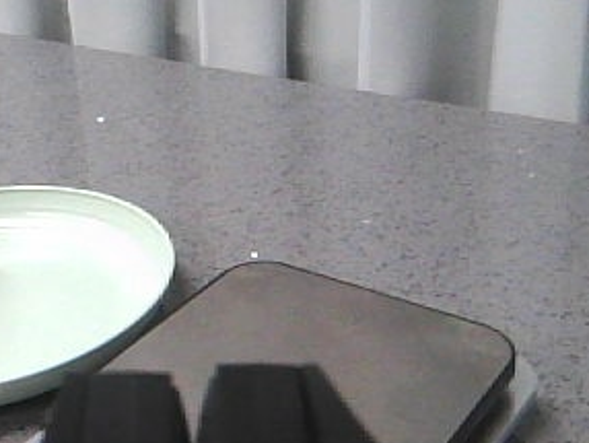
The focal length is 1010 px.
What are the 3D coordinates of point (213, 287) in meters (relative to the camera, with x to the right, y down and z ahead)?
(-0.037, 0.030, 0.457)

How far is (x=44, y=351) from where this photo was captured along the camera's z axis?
1.533ft

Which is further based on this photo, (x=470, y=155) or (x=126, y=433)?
(x=470, y=155)

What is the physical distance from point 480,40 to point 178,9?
0.264 m

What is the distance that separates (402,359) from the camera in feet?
1.354

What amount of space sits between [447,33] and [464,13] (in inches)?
0.79

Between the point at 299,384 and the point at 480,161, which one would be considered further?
the point at 480,161

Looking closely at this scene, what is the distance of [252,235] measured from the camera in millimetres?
578

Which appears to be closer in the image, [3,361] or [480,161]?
[3,361]

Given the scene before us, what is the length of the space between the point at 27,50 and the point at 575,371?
0.599 m

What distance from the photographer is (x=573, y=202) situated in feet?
2.022

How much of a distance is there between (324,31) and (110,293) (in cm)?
39.6

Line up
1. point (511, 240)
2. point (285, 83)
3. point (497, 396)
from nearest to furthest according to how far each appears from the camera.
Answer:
point (497, 396) < point (511, 240) < point (285, 83)

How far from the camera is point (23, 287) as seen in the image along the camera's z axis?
521 millimetres

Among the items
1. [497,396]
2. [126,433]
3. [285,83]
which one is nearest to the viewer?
[126,433]

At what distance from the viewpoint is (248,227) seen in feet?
1.929

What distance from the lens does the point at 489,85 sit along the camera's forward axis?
0.784 metres

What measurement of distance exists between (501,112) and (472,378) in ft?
1.251

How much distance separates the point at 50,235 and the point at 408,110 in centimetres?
30.1

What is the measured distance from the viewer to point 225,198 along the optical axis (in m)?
0.621

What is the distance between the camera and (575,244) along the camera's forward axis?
57.1 centimetres

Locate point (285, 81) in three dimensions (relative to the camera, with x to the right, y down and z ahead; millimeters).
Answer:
(-7, -111, 807)

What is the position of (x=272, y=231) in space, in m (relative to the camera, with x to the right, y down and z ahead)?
(-0.012, 0.006, 0.583)
